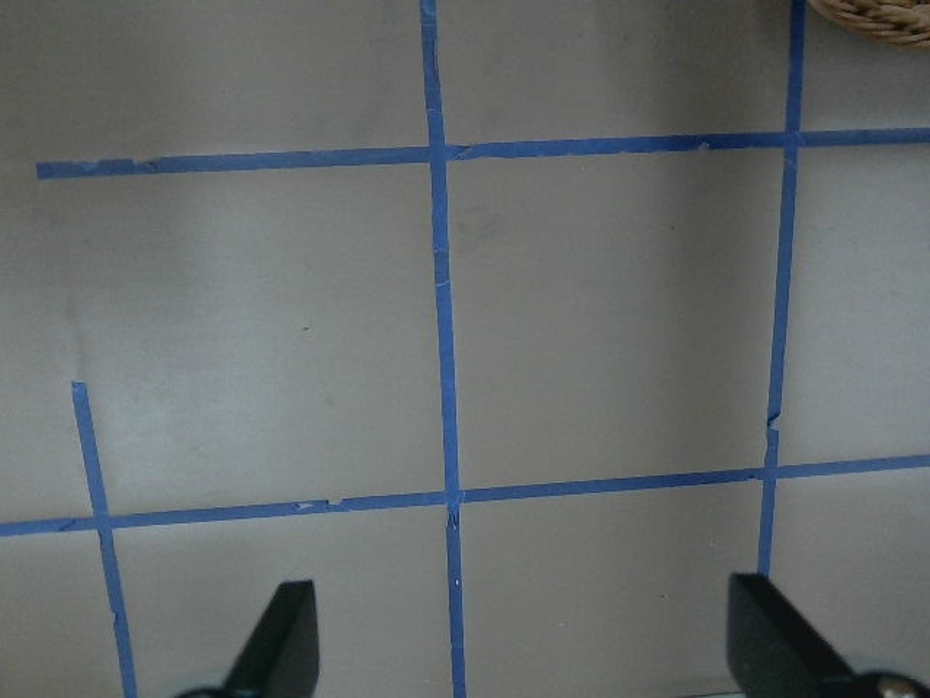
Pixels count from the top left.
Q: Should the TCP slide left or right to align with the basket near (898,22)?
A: right
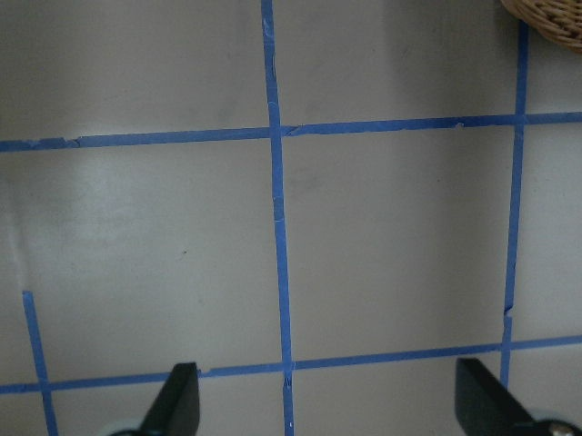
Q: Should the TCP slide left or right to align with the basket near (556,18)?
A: right
